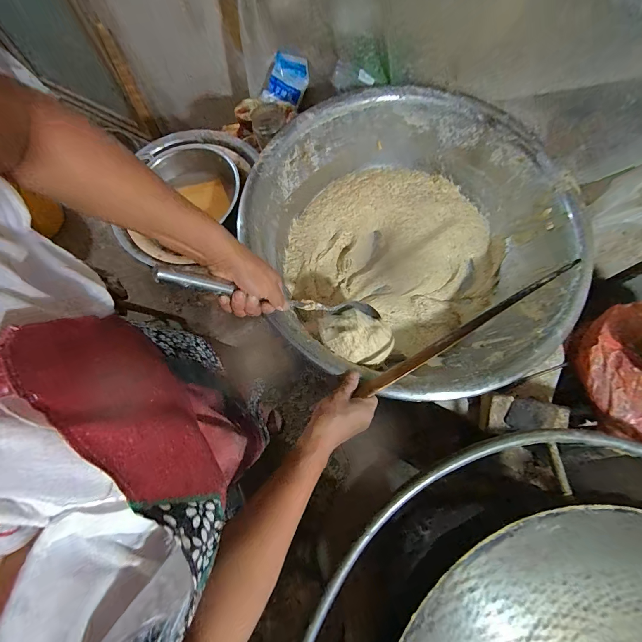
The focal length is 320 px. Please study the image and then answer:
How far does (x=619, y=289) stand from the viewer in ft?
2.771

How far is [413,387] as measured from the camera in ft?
1.614

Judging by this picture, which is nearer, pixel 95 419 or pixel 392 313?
pixel 95 419

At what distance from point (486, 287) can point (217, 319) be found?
1.063 m

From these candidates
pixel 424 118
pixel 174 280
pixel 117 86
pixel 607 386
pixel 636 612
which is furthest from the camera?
pixel 117 86

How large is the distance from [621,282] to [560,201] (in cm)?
42.8

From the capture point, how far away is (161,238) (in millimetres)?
343

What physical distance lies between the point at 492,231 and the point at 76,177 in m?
0.758

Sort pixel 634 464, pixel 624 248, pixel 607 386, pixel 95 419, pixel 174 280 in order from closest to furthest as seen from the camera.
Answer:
pixel 95 419 < pixel 174 280 < pixel 607 386 < pixel 624 248 < pixel 634 464

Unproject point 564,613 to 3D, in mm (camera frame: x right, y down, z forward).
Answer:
(294, 352, 390)

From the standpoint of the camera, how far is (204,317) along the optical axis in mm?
1393

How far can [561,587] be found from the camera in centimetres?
39.9

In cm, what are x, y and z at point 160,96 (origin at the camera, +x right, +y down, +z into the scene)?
(-56.5, -79.0, 113.6)

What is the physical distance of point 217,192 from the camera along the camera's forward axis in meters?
0.709

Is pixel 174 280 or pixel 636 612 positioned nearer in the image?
pixel 174 280

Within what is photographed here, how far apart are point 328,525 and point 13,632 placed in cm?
109.2

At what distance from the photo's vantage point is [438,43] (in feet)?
1.857

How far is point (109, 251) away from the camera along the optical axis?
1.360 meters

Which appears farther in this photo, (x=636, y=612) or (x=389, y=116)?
(x=389, y=116)

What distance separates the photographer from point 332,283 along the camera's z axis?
68.4 centimetres

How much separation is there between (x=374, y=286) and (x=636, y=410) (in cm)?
53.4

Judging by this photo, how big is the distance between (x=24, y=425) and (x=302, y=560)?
3.658 feet

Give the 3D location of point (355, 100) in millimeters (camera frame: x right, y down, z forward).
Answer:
(69, -438, 642)
